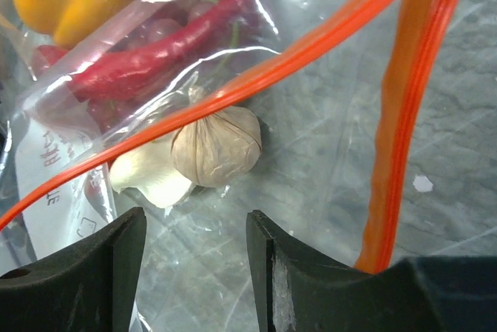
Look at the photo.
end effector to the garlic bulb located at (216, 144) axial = 34 millimeters
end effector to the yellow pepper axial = 108 millimeters
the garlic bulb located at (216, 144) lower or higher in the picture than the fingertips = Higher
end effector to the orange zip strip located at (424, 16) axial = 46 millimeters
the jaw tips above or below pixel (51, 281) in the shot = Above
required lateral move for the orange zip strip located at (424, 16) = Right
